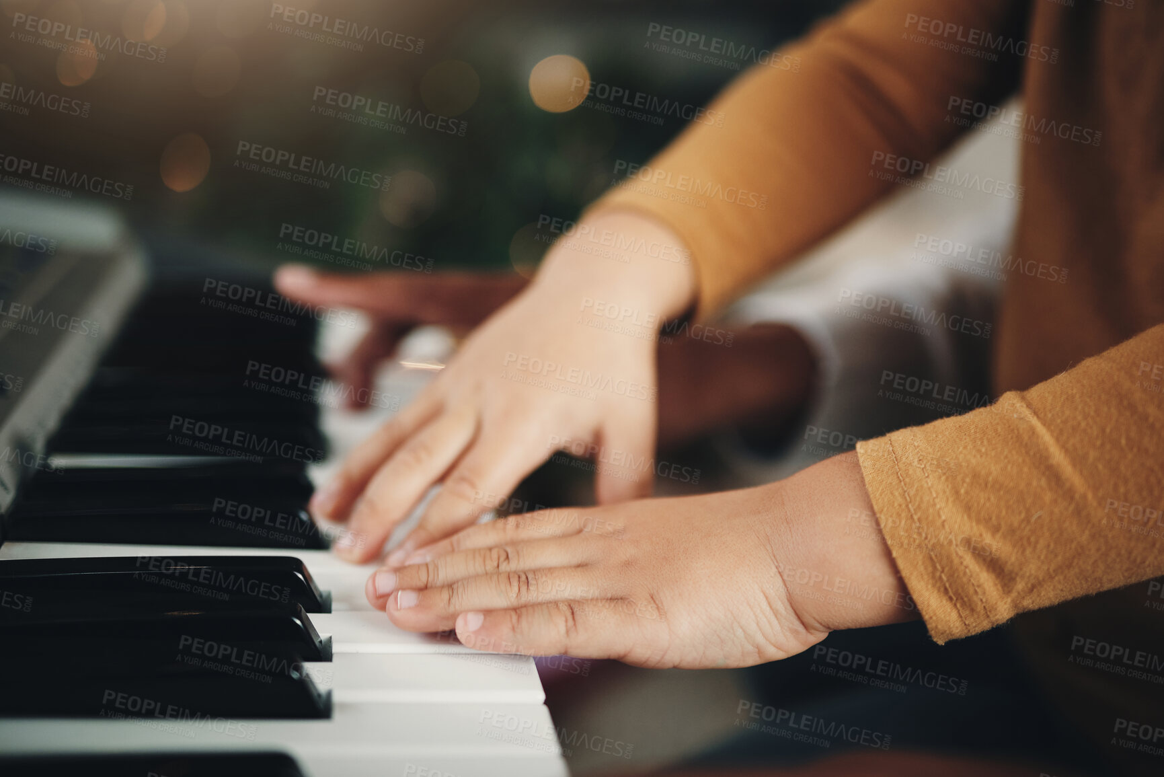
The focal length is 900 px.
**Question:** How much length does the black piano key near [169, 512] have?
**Answer:** Maybe 7.8cm.

**Question:** Say which is more distant from the camera: the white piano key near [430, 679] or the black piano key near [169, 512].
**Answer:** The more distant is the black piano key.

